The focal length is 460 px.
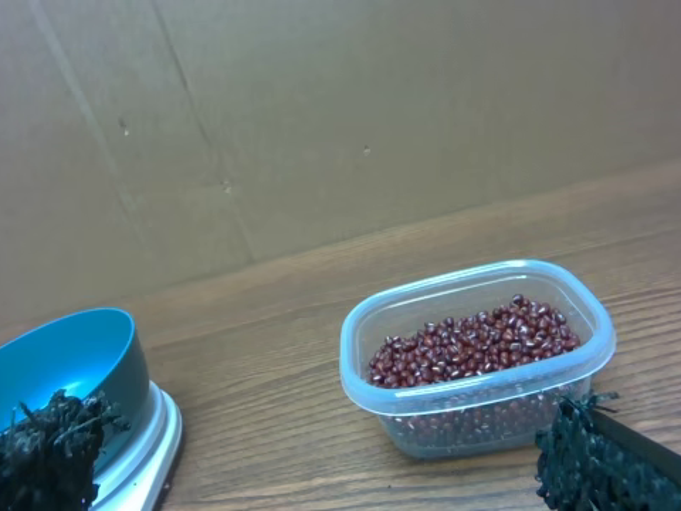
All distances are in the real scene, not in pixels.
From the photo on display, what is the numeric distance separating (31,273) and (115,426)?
50.1cm

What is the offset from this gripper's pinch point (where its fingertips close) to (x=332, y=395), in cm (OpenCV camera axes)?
(-0.4, 7.9, 27.9)

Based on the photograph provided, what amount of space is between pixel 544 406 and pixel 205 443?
0.834 feet

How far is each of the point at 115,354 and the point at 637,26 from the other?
2.132 ft

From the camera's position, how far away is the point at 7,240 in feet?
2.138

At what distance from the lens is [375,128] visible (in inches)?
22.86

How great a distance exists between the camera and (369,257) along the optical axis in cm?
57.3

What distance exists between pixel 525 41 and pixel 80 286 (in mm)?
691

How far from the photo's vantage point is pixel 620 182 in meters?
0.562

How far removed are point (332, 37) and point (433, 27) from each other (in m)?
0.117

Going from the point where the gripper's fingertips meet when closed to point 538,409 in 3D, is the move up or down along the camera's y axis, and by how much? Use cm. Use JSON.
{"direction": "down", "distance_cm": 5.2}

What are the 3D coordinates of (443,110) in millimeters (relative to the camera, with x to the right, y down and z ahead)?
(127, -180, 570)

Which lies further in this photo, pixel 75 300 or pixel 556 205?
pixel 75 300

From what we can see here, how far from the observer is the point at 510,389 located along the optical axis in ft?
0.801

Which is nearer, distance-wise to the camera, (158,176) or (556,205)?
(556,205)

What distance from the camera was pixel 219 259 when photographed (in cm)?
66.0

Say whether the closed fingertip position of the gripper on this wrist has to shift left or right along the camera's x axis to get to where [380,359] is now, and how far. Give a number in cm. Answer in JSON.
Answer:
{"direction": "right", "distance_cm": 3.1}

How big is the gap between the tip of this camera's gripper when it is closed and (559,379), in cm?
19.0

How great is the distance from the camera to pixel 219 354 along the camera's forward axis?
0.474 meters

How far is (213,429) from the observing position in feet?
1.235

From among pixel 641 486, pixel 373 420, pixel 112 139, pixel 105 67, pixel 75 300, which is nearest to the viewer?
pixel 641 486

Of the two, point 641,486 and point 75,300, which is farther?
point 75,300

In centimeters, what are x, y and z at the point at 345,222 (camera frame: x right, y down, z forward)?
(0.7, -4.6, 63.4)

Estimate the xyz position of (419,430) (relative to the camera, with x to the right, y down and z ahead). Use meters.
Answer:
(0.046, 0.102, 0.269)

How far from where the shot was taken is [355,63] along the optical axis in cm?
54.8

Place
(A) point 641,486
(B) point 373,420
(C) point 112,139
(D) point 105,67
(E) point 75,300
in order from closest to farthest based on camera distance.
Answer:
(A) point 641,486 < (B) point 373,420 < (D) point 105,67 < (C) point 112,139 < (E) point 75,300

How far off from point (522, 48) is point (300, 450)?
49.8 cm
